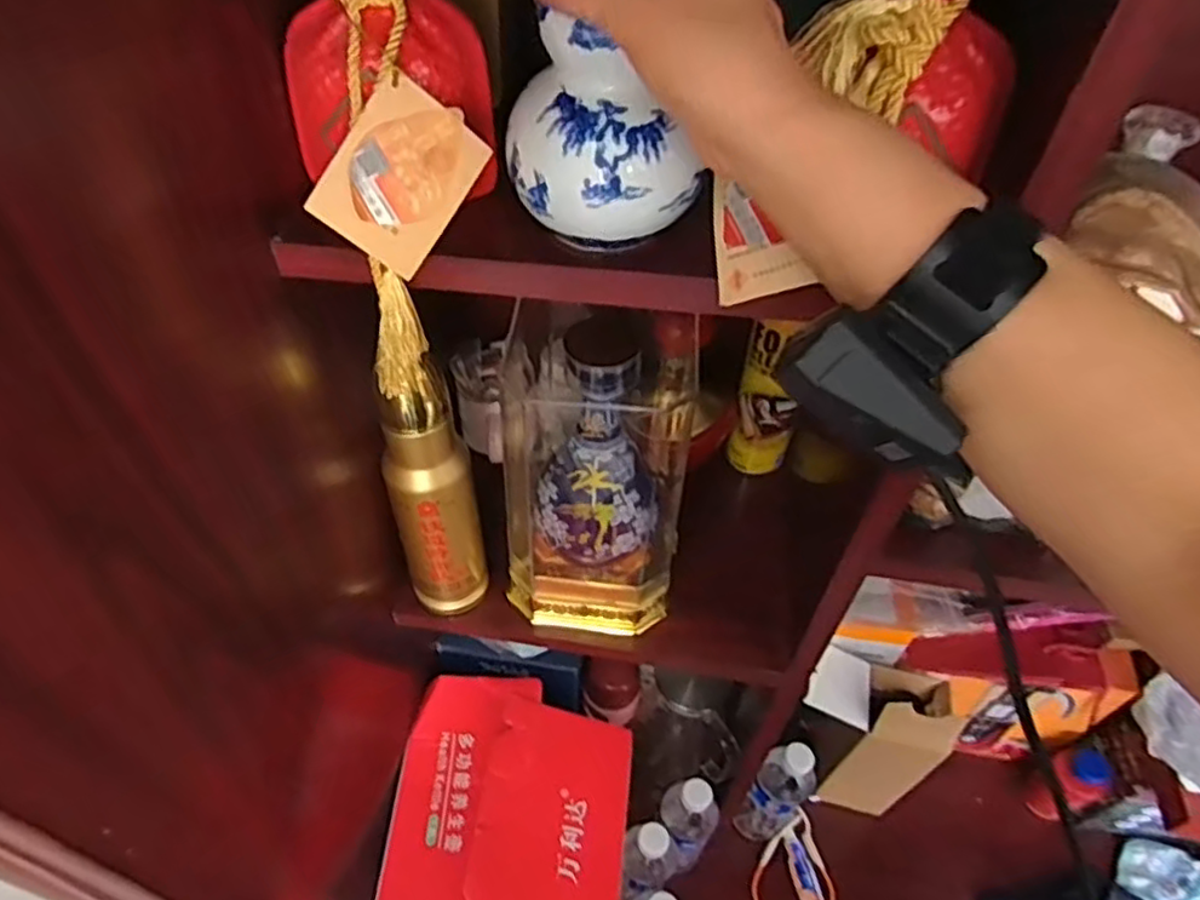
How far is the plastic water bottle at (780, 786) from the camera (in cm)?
91.9
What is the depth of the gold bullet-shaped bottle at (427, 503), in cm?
65.0
